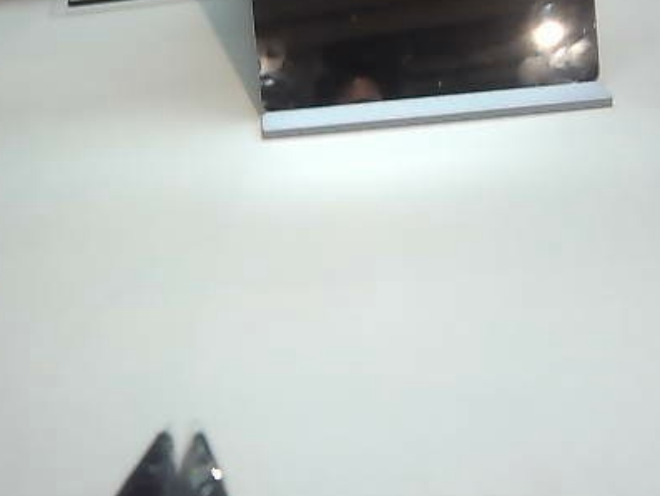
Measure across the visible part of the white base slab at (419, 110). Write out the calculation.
Physical size ≈ 19.7 cm
Opposite edges: (262, 125), (608, 93)
Apparent size = √((608 - 262)² + (125 - 93)²) = 347 px
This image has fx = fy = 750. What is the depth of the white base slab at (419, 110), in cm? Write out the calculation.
Depth = focal length × physical size / apparent size = 750 × 19.7 / 347 = 42.6 cm
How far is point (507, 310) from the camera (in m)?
0.312
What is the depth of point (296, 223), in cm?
37.0
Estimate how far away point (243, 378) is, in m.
0.296
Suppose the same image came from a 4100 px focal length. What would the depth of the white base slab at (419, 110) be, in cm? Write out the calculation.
Depth = focal length × physical size / apparent size = 4100 × 19.7 / 347 = 232.8 cm
